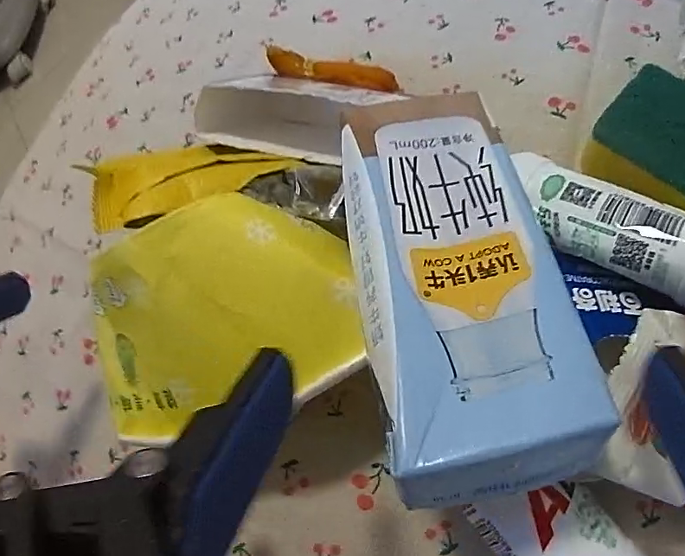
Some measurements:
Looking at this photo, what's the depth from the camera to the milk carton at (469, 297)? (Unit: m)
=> 0.118 m or so.
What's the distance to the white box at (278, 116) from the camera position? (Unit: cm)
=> 20.3 cm, roughly.
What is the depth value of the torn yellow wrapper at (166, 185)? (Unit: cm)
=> It's 17.9 cm away.
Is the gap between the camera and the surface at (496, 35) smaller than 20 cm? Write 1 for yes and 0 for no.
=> 0
